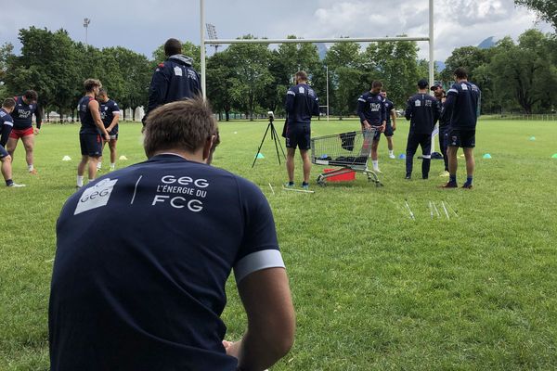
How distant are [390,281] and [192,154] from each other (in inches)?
114

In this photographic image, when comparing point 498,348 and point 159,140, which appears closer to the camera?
point 159,140

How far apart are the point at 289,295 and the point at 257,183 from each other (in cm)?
814

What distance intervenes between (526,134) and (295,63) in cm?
5483

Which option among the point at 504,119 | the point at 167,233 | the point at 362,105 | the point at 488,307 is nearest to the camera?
the point at 167,233

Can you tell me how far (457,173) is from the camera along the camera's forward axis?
1069 cm

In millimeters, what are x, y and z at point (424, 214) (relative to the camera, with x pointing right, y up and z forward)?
(2110, -422, 6574)

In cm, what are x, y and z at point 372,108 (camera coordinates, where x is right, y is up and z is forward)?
(235, 193, 1135)

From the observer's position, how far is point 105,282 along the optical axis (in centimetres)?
136

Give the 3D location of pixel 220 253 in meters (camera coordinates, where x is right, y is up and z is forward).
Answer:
(-0.19, -0.22, 1.47)

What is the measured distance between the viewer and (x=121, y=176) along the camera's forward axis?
61.4 inches

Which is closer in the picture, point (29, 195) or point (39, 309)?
point (39, 309)

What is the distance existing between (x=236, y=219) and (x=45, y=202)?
736 centimetres

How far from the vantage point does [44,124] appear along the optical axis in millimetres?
63438

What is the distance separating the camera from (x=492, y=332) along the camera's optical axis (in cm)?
321

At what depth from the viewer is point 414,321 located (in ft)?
11.2

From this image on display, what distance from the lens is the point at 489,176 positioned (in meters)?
10.2

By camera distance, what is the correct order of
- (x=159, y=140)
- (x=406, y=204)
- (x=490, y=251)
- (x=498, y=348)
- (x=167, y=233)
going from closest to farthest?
(x=167, y=233)
(x=159, y=140)
(x=498, y=348)
(x=490, y=251)
(x=406, y=204)

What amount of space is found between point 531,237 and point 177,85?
15.7 feet

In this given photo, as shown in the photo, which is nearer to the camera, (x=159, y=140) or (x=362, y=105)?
(x=159, y=140)

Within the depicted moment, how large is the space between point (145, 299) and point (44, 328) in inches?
97.6

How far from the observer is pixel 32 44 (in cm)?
6819

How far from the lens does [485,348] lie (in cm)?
302
